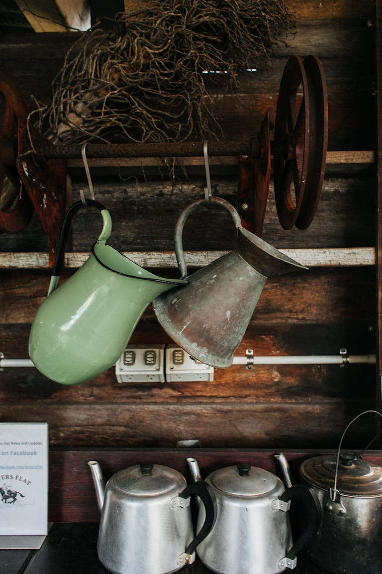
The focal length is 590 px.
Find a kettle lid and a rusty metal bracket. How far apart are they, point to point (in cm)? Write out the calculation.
Kettle lid: at (244, 480), depth: about 126.2 cm
Rusty metal bracket: at (44, 187), depth: about 135.0 cm
Gap in the image plane: about 77.8 cm
Depth gap = 135.0 - 126.2 = 8.8 cm
Distance = sqrt(gap in the image plane^2 + depth gap^2) = sqrt(77.8^2 + 8.8^2) = 78.3 cm
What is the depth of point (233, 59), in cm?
150.6
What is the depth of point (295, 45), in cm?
155.4
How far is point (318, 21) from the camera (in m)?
1.557
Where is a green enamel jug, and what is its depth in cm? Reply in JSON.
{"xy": [91, 308], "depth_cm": 114.2}
